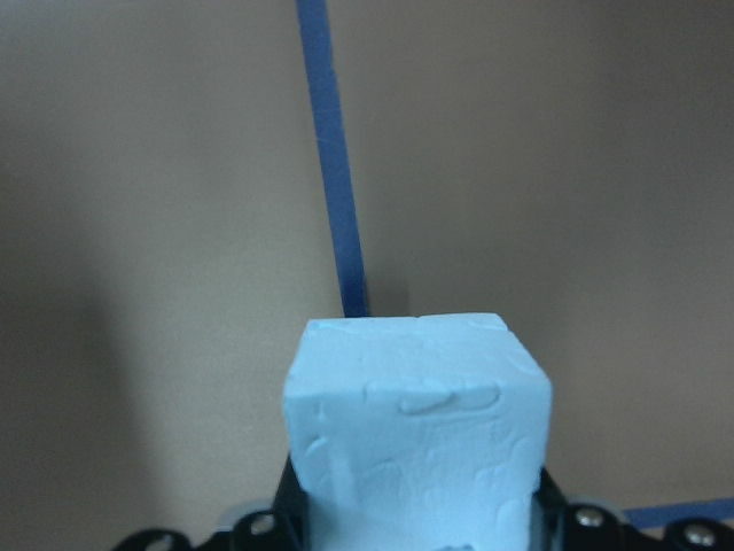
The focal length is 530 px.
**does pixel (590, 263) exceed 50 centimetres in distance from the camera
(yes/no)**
no

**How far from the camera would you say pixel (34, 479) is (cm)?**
It's about 22.4 centimetres away.

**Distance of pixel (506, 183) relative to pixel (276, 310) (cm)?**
Roughly 9.7 centimetres.

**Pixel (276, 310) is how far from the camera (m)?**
Looks like 0.205 metres.

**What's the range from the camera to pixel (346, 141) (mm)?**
190 millimetres from the camera.

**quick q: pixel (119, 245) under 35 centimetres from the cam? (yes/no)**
yes

